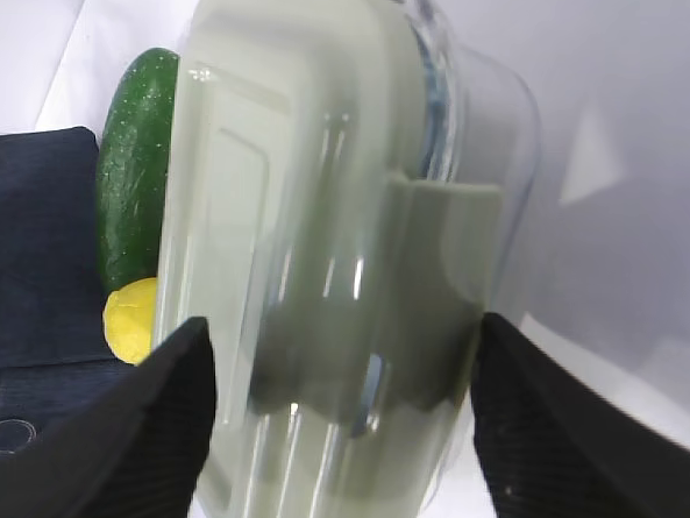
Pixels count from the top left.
Along the viewing direction, how far away is the surface at [649, 437]?
76 mm
Along the viewing direction, how far away is the surface at [334, 391]?
103 mm
Along the viewing direction, how far away is the surface at [654, 490]?
63 mm
Along the viewing direction, how far away is the surface at [233, 7]?
122 mm
Along the viewing direction, how far away is the surface at [305, 306]?
102 mm
Along the viewing direction, how far away is the surface at [329, 181]?
94 mm
Quick one: depth of the surface at [506, 54]?
135 mm
